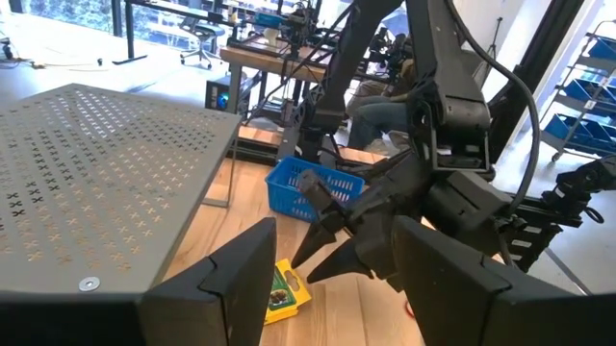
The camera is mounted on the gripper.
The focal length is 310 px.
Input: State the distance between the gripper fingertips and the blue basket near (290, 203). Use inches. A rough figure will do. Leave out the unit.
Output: 16
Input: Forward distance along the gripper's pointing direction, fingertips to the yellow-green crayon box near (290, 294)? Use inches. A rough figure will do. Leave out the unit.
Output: 8
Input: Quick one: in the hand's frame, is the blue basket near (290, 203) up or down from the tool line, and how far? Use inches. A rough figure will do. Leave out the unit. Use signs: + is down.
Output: 6
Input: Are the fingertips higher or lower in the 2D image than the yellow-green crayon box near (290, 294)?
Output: higher
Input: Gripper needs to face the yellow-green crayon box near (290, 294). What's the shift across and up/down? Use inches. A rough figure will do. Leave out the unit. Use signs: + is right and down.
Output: -1, 8
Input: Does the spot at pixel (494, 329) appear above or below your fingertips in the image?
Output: below
